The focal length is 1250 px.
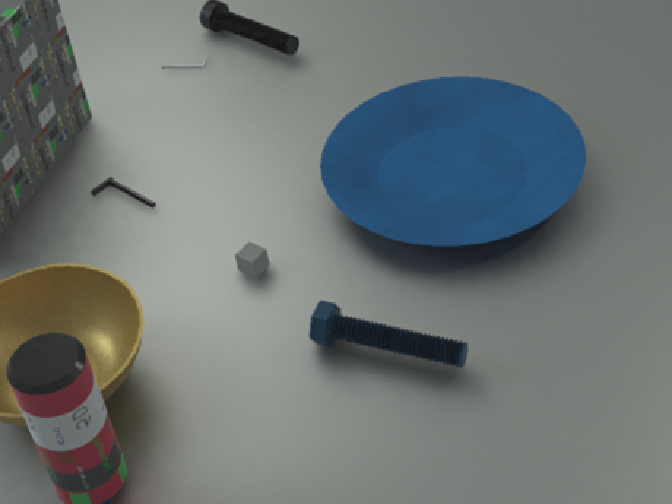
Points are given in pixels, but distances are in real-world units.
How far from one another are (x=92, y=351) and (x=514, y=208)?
0.36 meters

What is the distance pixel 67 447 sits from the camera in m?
0.82

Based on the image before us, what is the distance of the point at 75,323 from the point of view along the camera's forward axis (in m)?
0.99

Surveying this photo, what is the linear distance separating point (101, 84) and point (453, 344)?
516 mm

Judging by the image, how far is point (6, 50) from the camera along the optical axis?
105.5 cm

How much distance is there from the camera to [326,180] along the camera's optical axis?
1.07m

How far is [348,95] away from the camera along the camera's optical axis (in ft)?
3.91

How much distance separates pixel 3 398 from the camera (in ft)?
3.11

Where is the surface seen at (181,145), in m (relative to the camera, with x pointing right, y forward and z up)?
(-0.144, 1.163, 0.100)

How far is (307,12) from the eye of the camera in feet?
4.27

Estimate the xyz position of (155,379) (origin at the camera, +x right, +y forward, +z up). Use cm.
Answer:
(-13.9, 95.7, -9.8)

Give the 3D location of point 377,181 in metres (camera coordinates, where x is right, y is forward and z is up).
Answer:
(0.036, 1.091, 0.061)

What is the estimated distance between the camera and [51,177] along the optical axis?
114.8 centimetres

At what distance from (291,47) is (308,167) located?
0.17 metres

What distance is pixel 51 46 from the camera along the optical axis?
1120mm
